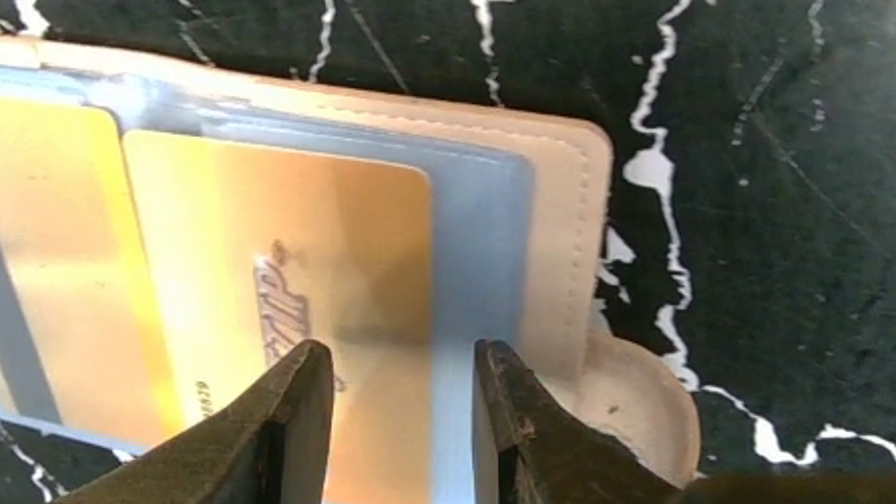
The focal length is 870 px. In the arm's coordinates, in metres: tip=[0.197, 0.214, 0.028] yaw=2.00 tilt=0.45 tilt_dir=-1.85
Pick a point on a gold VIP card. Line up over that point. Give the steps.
Gold VIP card: pixel (288, 233)
Spot straight below the gripper: (420, 320)
Error right in the picture: about -0.026 m
Error up in the picture: about 0.014 m
Picture right, in the arm's axes = (cos(yaw), sin(yaw)) = (cos(2.00), sin(2.00)) = (-0.416, 0.909)
Picture up, in the arm's axes = (-sin(yaw), cos(yaw)) = (-0.909, -0.416)
Move = error right * picture right + error up * picture up = -0.026 * (-0.416, 0.909) + 0.014 * (-0.909, -0.416) = (-0.002, -0.029) m
New position = tip + move = (0.197, 0.214) + (-0.002, -0.029) = (0.195, 0.185) m
Distance to move = sqrt((-0.002)^2 + (-0.029)^2) = 0.029 m
Lined up to begin with (within 0.02 m)? 0.029 >= 0.02, so no
